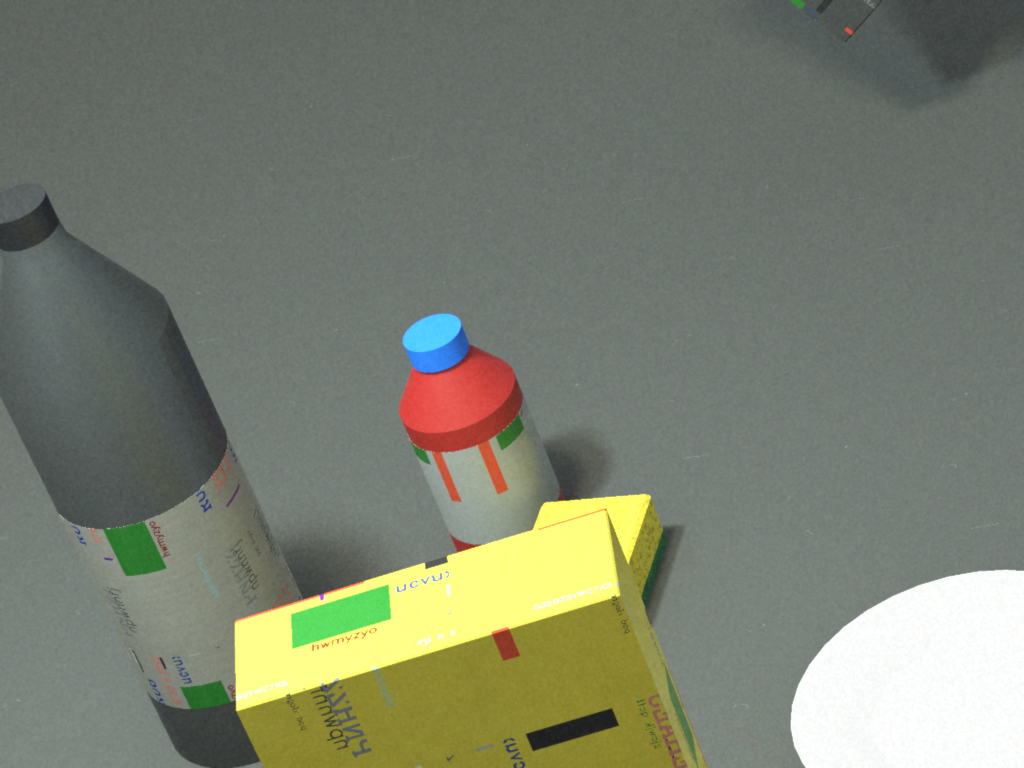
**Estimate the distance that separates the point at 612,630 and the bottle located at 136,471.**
31cm

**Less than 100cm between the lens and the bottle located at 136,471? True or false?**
false

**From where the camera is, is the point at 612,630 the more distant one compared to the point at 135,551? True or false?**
false

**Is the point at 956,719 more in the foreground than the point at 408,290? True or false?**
true

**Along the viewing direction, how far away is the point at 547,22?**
232cm

